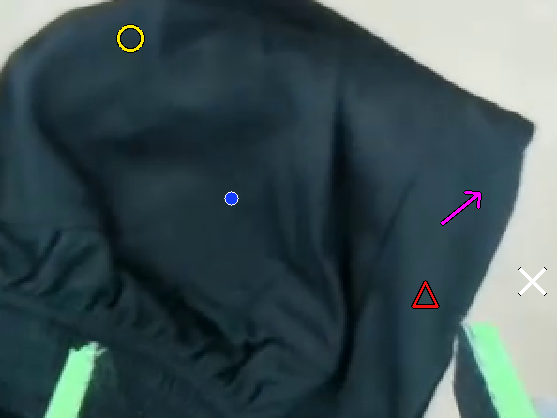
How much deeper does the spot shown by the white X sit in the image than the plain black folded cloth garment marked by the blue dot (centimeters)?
11.2cm.

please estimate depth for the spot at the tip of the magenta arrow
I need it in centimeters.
18.8cm.

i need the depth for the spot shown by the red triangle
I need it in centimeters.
18.7cm.

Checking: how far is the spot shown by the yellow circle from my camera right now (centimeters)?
20.0cm.

